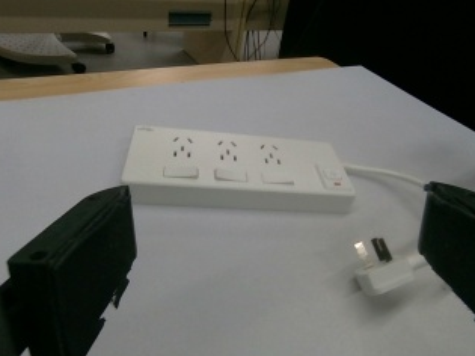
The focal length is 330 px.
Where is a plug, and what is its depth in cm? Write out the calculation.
Location: (382, 276)
Endpoints: (361, 267), (418, 267)
Size in the image = 418 − 361 = 57 px
Real size ≈ 4.1 cm
Depth = focal length × real size / size in the image = 330 × 4.1 / 57 = 23.7 cm
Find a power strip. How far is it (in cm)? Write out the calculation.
Location: (190, 168)
Endpoints: (126, 164), (346, 174)
Size in the image = √((346 − 126)² + (174 − 164)²) = 220 px
Real size ≈ 20.9 cm
Depth = focal length × real size / size in the image = 330 × 20.9 / 220 = 31.3 cm
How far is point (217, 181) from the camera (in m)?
0.287
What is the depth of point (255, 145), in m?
0.339
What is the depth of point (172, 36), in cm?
230.6
